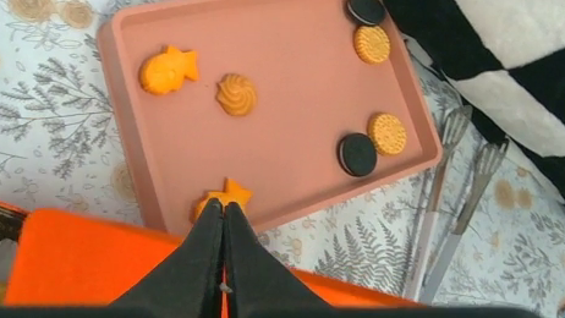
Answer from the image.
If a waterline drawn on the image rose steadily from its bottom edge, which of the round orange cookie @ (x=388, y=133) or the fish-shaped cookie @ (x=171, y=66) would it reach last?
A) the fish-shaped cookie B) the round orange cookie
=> A
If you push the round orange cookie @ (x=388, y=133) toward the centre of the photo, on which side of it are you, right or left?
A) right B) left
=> A
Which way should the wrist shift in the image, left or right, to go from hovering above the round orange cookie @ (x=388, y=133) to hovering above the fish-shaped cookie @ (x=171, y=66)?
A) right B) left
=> B
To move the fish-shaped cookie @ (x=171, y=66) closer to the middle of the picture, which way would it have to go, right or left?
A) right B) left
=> A
